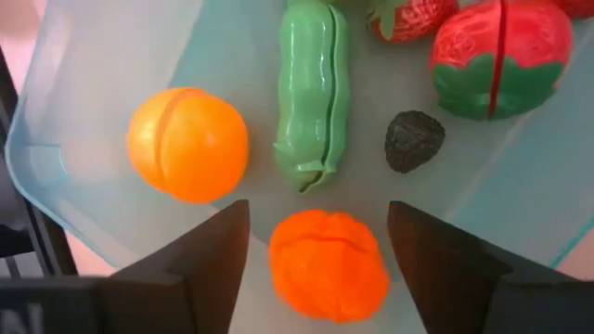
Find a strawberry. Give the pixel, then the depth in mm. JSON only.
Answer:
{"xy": [407, 19], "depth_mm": 118}

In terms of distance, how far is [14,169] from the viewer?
0.22 metres

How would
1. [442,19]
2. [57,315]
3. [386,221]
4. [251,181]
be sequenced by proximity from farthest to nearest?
[251,181]
[386,221]
[442,19]
[57,315]

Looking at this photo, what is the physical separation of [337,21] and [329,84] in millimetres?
27

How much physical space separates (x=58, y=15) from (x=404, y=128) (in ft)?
0.83

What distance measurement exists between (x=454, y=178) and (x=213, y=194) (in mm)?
112

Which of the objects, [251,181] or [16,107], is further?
[16,107]

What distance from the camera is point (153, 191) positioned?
0.645 ft

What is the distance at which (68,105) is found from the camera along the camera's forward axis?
0.22 meters

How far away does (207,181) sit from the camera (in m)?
0.14

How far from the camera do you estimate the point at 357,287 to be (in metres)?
0.11

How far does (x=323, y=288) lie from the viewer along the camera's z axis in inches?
4.12

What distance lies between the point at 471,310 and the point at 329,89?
92 millimetres

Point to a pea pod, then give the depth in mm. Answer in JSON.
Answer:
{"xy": [311, 93], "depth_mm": 128}

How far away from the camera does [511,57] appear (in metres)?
0.09

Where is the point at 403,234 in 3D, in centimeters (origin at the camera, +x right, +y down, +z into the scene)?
(3.3, 2.2, 9.3)

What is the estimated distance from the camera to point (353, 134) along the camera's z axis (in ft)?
0.49

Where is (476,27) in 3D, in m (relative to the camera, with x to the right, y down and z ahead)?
(0.058, -0.044, 0.095)

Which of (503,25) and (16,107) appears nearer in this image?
(503,25)
